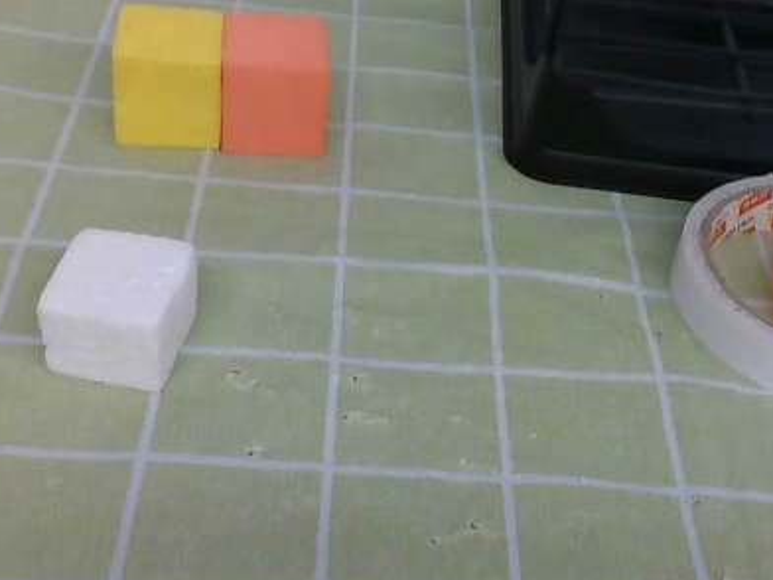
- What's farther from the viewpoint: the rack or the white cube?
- The rack.
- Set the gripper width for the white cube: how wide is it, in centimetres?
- 4.1cm.
